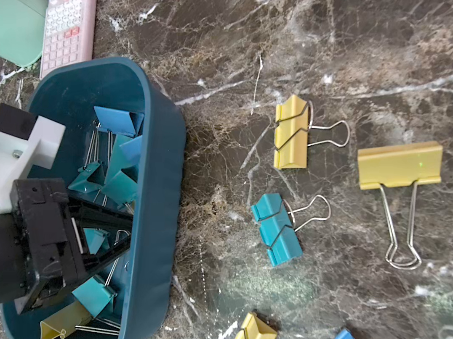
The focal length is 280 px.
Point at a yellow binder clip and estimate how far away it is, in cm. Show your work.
Pixel: (398, 165)
Edges: (399, 145), (409, 269)
Size in the image = sqrt((409 - 399)^2 + (269 - 145)^2) = 124 px
True size ≈ 8.0 cm
Distance from the camera = focal length * true size / size in the image = 280 * 8.0 / 124 = 18.1 cm
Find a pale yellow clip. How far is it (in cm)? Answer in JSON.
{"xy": [60, 324], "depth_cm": 25.7}
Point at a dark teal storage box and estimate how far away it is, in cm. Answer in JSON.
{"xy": [105, 82], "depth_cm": 27.2}
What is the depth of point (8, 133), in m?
0.22
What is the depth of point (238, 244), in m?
0.25
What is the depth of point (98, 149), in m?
0.32
